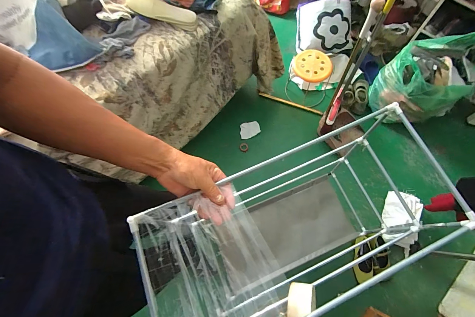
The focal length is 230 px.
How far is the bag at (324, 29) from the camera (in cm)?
146.8
